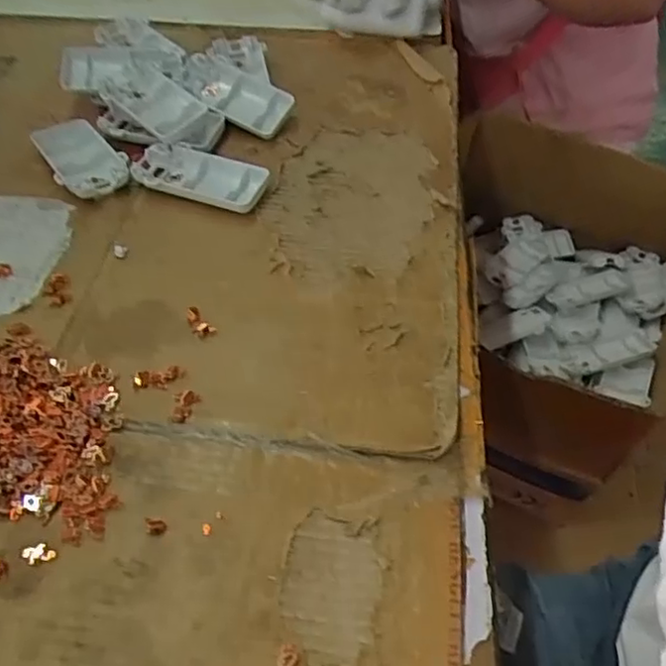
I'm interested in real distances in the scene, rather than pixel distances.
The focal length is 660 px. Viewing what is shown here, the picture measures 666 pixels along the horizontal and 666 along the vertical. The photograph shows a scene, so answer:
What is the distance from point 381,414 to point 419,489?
0.05 metres

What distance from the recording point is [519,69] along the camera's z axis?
33.07 inches

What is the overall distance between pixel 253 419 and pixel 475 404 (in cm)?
12.6

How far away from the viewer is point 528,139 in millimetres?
779

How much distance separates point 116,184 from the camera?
18.74 inches

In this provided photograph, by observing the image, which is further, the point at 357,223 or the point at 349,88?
the point at 349,88

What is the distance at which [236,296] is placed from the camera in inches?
16.65

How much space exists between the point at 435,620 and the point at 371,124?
0.39 metres

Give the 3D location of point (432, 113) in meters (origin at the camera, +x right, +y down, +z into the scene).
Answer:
(0.083, -0.184, 0.554)

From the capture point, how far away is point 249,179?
0.48 m

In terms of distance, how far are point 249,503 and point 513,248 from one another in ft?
1.89

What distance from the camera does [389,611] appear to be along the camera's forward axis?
0.987 feet

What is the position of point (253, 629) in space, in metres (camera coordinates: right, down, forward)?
(-0.036, 0.133, 0.296)

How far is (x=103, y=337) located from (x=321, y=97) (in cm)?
30.0

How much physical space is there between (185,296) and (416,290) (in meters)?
0.15

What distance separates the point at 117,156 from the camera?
1.596 feet

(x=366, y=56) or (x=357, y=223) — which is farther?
(x=366, y=56)

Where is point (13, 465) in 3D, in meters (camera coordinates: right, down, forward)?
(-0.162, 0.067, 0.336)

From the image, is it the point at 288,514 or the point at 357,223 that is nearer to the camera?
the point at 288,514

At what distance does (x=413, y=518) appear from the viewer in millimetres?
328

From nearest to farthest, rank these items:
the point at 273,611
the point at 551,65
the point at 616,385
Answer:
1. the point at 273,611
2. the point at 616,385
3. the point at 551,65

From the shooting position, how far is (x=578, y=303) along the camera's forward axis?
0.75 meters

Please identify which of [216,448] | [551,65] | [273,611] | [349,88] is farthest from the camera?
[551,65]
